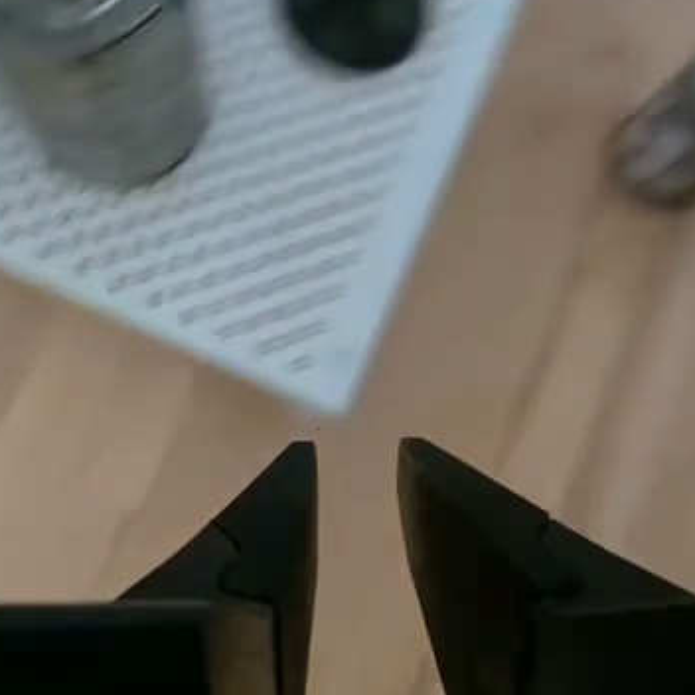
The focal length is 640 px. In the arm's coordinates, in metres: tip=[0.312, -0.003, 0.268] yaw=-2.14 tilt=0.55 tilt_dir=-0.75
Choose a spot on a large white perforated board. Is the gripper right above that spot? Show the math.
Large white perforated board: at (241, 257)
Spot straight below the gripper: (262, 469)
Gap right in the image ≈ -0.016 m
Gap up in the image ≈ 0.082 m
Image right, in the arm's axes = (cos(yaw), sin(yaw)) = (cos(-2.14), sin(-2.14)) = (-0.539, -0.842)
Image up, in the arm's axes = (-sin(yaw), cos(yaw)) = (0.842, -0.539)
Move = gap right · image right + gap up · image up = -0.016 · (-0.539, -0.842) + 0.082 · (0.842, -0.539) = (0.078, -0.031) m
Goal = tip + move = (0.312, -0.003) + (0.078, -0.031) = (0.390, -0.034) m
Length of the move = √(0.078² + (-0.031)²) = 0.084 m
Lined up (within 0.02 m)? 0.084 ≥ 0.02, so no
